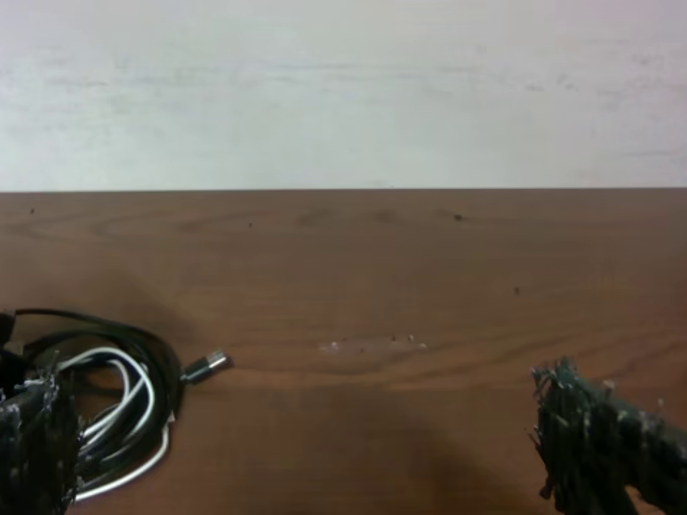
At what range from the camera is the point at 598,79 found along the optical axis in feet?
1.86

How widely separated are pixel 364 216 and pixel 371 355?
23.2cm

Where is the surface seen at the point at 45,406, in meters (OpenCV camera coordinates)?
(-0.056, 0.028, 0.082)

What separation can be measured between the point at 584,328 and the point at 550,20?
0.35 meters

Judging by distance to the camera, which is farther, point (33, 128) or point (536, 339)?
point (33, 128)

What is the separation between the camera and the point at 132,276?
0.43m

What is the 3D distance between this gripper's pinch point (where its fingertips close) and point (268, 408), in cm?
22.4

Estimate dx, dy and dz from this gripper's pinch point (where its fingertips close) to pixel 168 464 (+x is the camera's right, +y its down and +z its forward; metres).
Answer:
(-0.095, 0.088, 0.171)

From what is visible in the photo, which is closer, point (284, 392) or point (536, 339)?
point (284, 392)

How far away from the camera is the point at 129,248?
0.47 meters

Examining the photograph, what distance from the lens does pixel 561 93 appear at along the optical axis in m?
0.57

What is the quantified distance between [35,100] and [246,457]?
0.50 meters

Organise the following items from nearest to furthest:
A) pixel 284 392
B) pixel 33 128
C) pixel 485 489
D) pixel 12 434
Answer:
pixel 12 434
pixel 485 489
pixel 284 392
pixel 33 128

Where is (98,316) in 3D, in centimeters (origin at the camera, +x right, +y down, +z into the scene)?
(-20.7, 5.0, 37.2)

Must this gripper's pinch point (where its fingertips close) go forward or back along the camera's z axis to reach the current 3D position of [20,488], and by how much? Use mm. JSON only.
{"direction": "back", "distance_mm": 19}

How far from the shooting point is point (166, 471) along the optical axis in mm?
262

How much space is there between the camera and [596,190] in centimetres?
62.8

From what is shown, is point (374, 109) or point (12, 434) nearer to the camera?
point (12, 434)

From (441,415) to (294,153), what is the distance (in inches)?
14.98

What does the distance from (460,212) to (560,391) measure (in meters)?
0.49

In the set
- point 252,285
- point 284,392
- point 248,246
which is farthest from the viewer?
point 248,246

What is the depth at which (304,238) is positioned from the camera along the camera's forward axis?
0.50 metres

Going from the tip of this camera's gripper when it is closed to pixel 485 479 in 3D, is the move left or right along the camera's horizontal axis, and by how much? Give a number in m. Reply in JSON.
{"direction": "right", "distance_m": 0.089}

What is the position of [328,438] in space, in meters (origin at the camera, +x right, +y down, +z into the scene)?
(-0.010, 0.112, 0.287)

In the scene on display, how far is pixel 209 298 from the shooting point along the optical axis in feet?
1.33

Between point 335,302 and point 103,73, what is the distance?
0.39 m

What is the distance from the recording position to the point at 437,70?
1.794 feet
